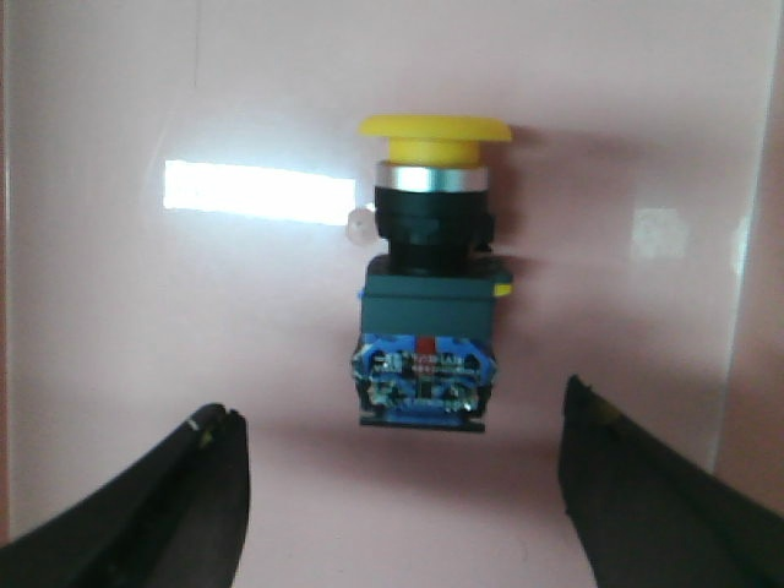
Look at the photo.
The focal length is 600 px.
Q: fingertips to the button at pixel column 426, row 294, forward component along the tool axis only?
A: I'd say 0.040 m.
